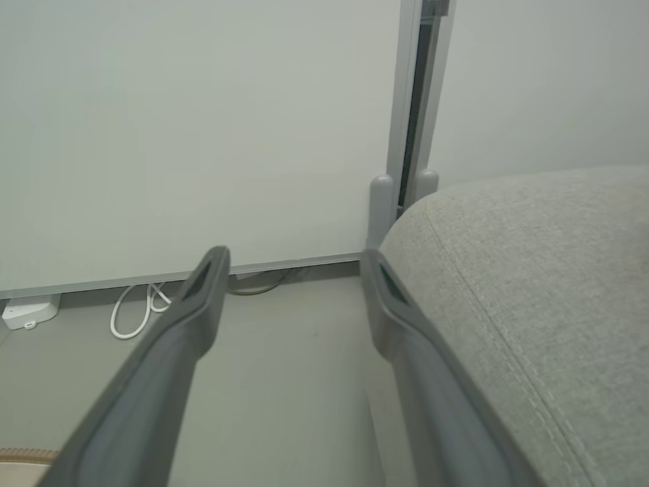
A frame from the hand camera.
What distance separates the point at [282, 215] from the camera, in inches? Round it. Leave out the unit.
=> 23
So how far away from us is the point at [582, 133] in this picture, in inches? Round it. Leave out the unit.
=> 24
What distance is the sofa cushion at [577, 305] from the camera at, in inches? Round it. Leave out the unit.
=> 7
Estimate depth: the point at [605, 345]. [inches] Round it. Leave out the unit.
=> 6
